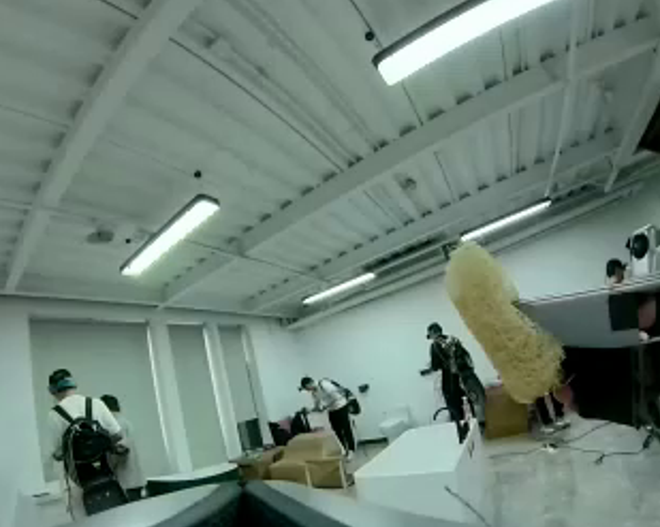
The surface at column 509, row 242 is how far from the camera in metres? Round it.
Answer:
That's 4.7 m.
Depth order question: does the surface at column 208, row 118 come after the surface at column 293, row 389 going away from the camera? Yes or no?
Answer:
no
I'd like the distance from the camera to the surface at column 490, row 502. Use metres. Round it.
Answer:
Somewhere near 2.4 m.
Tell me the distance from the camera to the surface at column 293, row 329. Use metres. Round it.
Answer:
Maybe 5.9 m.
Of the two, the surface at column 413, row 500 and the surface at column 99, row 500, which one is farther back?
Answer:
Looks like the surface at column 413, row 500.
